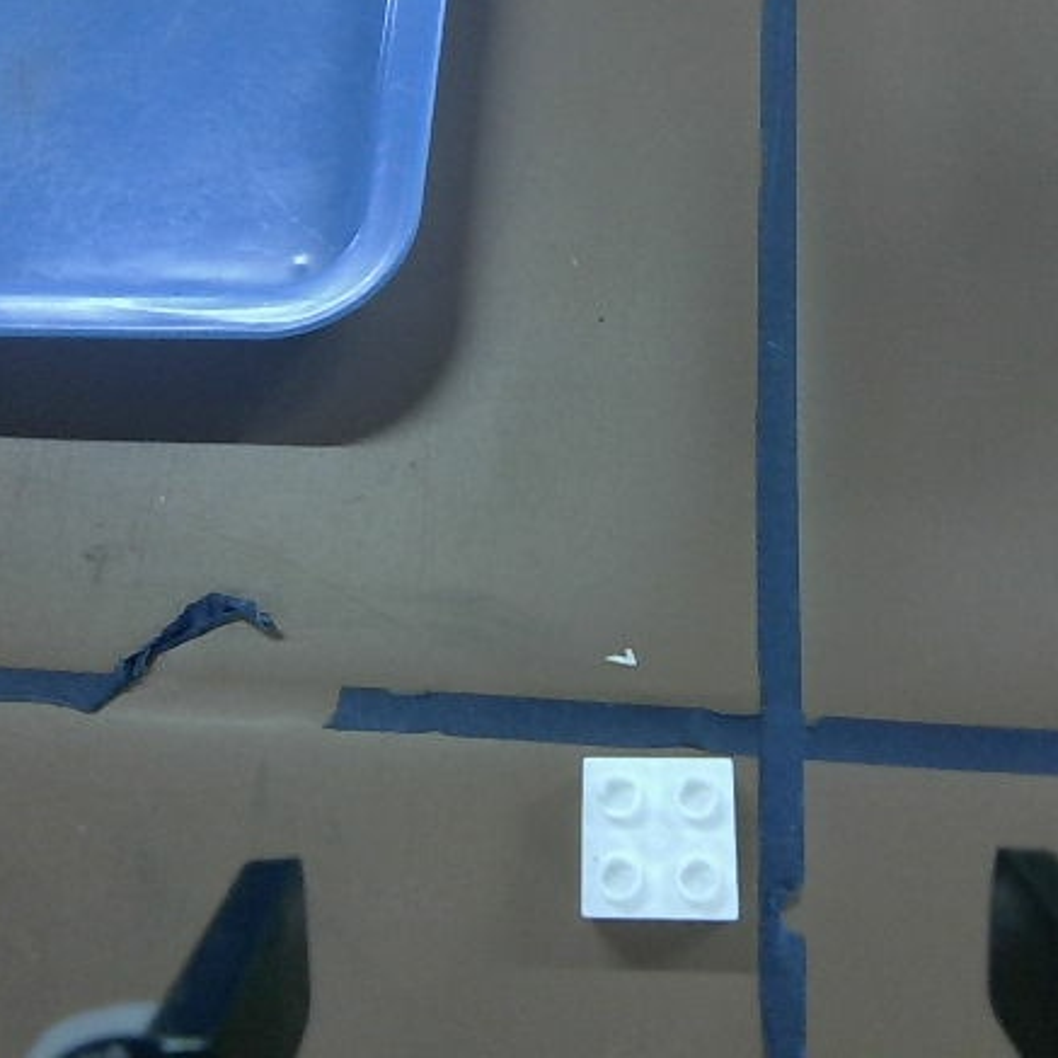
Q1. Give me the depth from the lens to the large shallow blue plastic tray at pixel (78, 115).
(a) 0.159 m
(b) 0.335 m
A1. (b)

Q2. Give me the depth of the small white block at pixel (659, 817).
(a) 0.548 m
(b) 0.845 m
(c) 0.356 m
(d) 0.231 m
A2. (d)

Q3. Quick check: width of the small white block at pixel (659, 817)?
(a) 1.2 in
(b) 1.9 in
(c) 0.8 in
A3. (a)

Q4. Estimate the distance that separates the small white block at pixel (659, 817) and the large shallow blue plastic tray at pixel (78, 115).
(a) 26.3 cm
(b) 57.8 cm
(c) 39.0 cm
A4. (a)

